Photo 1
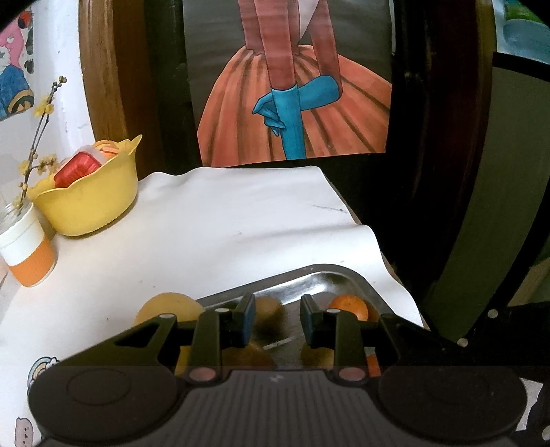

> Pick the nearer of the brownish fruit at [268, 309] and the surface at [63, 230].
brownish fruit at [268, 309]
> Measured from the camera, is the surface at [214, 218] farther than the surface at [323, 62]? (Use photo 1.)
No
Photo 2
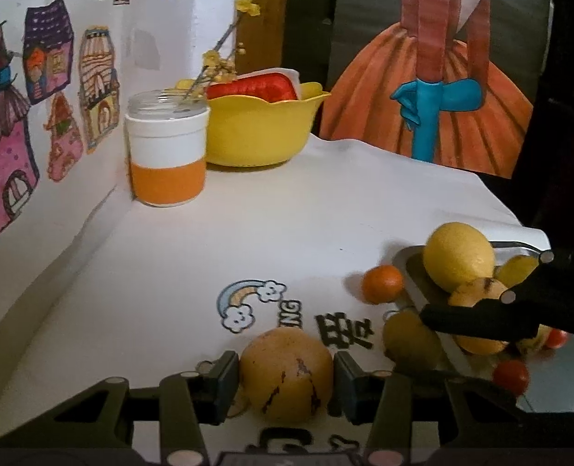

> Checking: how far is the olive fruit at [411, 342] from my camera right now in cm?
15.0
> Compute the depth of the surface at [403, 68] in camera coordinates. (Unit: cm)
69.4
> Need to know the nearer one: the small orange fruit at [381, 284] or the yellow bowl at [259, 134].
small orange fruit
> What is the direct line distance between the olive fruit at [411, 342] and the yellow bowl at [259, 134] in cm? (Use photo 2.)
28.3
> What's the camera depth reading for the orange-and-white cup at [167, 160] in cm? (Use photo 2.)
29.6
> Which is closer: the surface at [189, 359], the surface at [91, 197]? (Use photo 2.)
surface at [189, 359]
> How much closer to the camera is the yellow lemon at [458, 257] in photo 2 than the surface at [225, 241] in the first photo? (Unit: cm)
6.0
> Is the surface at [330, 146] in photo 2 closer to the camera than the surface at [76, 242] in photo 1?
No
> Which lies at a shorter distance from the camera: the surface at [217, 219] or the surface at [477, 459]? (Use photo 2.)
surface at [477, 459]
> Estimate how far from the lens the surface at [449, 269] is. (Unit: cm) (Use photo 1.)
69.6
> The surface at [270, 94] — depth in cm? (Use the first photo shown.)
59.0
